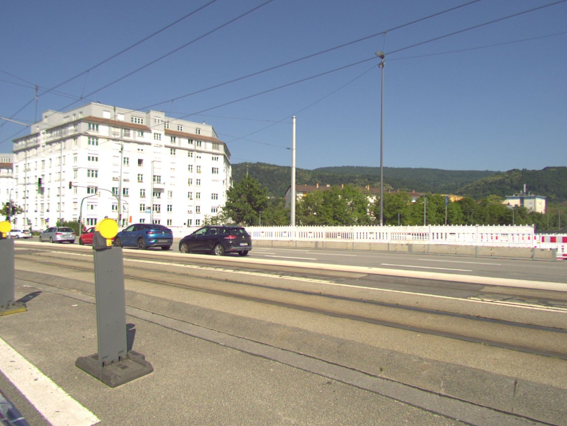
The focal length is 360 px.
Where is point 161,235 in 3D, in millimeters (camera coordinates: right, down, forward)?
(-7094, 1251, 20287)

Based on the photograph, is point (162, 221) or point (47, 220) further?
point (162, 221)

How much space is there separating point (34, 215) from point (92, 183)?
19590 mm

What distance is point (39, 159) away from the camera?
230ft

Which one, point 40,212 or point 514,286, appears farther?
point 40,212

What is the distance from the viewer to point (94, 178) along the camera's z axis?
2462 inches

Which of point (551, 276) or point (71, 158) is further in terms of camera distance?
point (71, 158)

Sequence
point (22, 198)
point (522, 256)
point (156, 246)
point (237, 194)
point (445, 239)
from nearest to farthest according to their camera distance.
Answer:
point (522, 256) → point (445, 239) → point (156, 246) → point (237, 194) → point (22, 198)

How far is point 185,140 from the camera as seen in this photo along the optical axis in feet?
242

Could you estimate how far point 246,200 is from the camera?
61.0 m

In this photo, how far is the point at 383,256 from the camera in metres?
17.8

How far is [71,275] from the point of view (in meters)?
8.82

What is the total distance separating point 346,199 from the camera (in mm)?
79217

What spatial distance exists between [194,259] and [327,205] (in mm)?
57624

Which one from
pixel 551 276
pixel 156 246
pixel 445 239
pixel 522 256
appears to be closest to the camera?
pixel 551 276

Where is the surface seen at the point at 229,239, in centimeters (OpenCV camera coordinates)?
(-244, 113, 1580)

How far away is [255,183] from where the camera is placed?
6411 cm

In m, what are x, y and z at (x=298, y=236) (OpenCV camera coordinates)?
(1.01, 1.50, 23.89)

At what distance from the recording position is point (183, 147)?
73451 mm

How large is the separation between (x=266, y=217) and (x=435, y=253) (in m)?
43.6

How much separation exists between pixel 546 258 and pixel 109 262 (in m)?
17.4

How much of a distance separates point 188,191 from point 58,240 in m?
45.3

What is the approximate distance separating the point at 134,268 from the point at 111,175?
199ft
